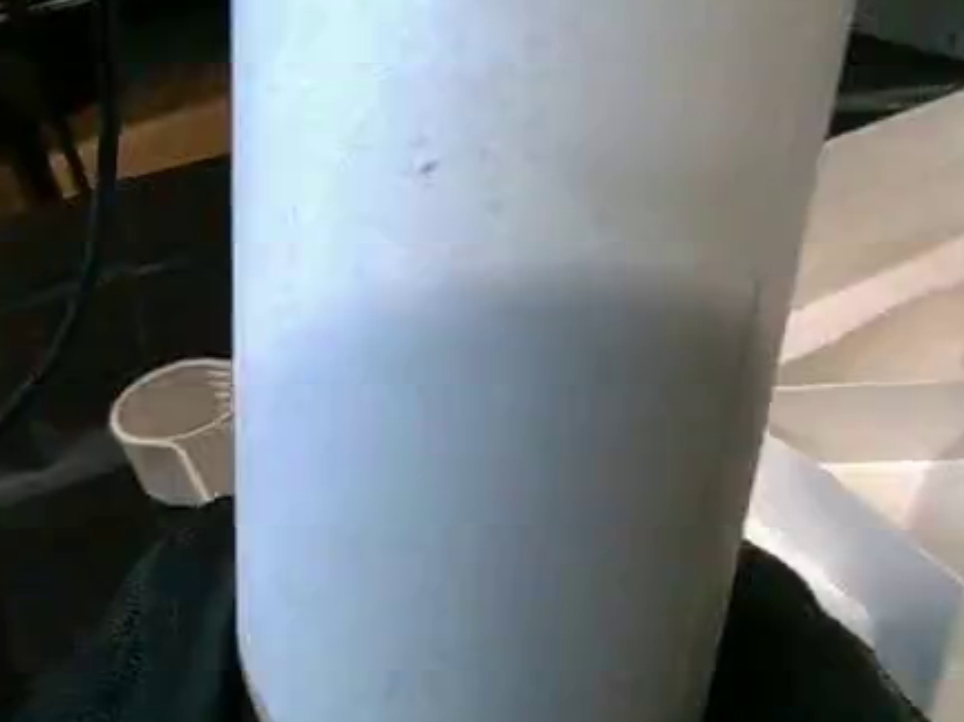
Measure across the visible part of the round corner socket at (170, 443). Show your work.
Physical span ≈ 5.9 cm
Edges: (169, 366), (172, 504)
Span in pixels = √((172 − 169)² + (504 − 366)²) = 138 px
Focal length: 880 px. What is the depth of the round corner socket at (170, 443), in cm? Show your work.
Distance = focal length × physical span / span in pixels = 880 × 5.9 / 138 = 37.6 cm
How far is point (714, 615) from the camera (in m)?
0.07
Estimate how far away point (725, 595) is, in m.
0.07
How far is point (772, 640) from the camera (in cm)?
7.5
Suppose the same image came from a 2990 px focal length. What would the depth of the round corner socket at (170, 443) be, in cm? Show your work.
Distance = focal length × physical span / span in pixels = 2990 × 5.9 / 138 = 127.8 cm
